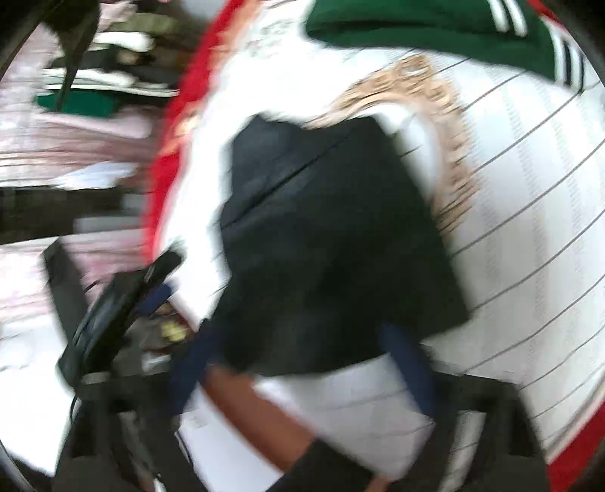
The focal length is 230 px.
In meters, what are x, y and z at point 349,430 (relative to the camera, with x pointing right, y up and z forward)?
(0.060, -0.247, 0.255)

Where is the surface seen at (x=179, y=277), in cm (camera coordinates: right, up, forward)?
(-29.9, -5.0, 48.4)

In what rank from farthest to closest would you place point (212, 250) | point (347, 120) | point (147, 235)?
point (147, 235), point (212, 250), point (347, 120)

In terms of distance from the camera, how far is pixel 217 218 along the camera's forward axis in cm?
35.8

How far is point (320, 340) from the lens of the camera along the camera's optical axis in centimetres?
24.8

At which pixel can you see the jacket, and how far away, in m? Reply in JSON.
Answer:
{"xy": [333, 246], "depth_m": 0.233}

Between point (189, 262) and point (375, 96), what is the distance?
445mm

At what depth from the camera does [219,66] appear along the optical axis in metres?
0.37

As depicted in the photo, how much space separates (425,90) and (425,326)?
0.781ft

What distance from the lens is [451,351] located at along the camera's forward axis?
0.18 m

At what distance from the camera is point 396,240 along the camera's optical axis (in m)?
0.20

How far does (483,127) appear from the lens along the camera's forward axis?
146 millimetres

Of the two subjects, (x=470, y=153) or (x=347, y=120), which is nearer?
(x=470, y=153)

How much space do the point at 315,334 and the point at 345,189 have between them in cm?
16.0

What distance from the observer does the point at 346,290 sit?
0.760 feet

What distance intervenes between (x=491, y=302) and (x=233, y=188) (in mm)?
351

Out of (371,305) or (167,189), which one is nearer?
(371,305)

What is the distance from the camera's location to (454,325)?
178 mm
